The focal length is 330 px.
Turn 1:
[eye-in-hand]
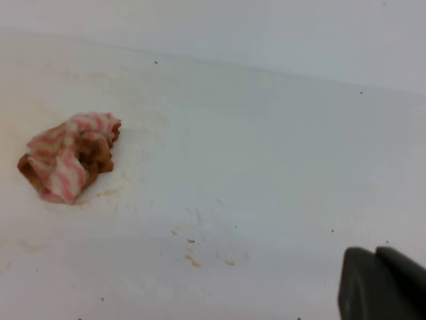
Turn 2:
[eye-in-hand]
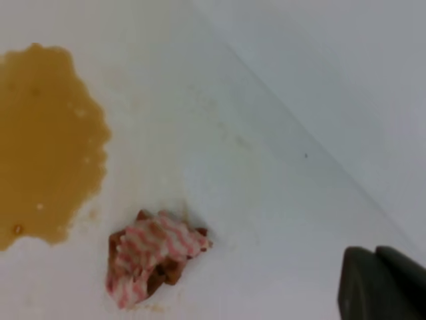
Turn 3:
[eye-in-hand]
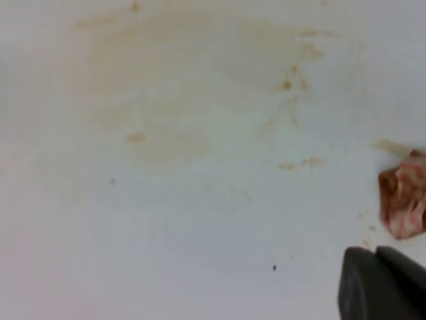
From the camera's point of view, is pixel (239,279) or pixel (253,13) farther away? pixel (253,13)
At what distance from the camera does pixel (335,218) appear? 0.349 meters
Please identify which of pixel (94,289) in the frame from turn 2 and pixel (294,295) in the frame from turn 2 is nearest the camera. pixel (94,289) in the frame from turn 2
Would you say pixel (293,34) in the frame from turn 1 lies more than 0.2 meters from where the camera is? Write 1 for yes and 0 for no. 1
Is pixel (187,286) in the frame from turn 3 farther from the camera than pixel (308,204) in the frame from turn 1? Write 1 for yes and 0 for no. 0
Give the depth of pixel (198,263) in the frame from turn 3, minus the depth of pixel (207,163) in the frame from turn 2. -0.177 meters
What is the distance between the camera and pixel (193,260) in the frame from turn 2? 0.449 meters
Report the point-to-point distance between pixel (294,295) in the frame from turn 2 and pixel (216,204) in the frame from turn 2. 0.169 meters
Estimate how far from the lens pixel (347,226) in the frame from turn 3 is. 0.344 meters
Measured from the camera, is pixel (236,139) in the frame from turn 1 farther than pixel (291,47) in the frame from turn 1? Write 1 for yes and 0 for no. 0
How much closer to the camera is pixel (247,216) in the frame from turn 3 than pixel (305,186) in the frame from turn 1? 0.054 meters
